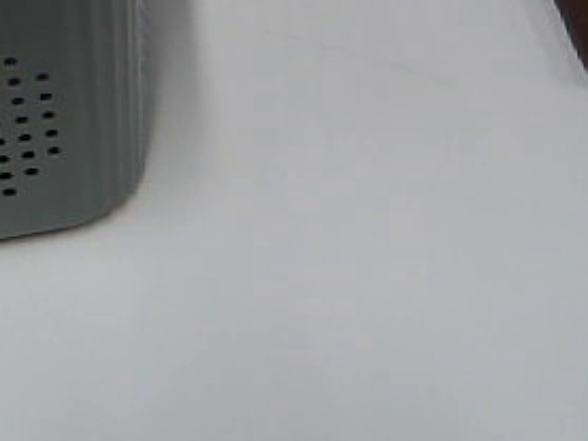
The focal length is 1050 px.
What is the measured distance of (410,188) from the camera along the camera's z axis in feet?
1.500

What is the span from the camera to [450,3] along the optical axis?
1.760ft

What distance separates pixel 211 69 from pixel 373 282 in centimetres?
14.1

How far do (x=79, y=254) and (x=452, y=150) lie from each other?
17.0cm

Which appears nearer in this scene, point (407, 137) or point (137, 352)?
point (137, 352)

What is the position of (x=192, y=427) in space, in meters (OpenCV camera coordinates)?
(-0.037, 0.075, 0.382)

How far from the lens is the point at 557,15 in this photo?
533mm

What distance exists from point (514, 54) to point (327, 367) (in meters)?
0.199

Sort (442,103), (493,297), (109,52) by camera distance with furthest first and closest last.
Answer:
(442,103) > (493,297) > (109,52)

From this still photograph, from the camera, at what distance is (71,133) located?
14.96 inches

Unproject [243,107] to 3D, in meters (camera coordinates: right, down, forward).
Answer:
(-0.023, -0.052, 0.483)

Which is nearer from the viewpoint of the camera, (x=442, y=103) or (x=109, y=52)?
(x=109, y=52)

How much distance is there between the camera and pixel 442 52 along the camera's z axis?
0.514 metres

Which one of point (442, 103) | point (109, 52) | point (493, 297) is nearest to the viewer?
point (109, 52)

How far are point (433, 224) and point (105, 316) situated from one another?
0.141m

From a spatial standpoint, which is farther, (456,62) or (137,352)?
(456,62)

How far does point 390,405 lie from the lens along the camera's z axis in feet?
1.287

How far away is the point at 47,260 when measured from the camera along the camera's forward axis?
42.3cm

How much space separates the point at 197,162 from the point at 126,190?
0.039m

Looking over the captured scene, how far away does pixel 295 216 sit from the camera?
1.459ft

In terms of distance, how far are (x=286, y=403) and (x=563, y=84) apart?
21.4 centimetres

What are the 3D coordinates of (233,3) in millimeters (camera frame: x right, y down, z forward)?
(-31, -110, 529)

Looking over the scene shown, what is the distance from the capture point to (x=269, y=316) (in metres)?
0.413
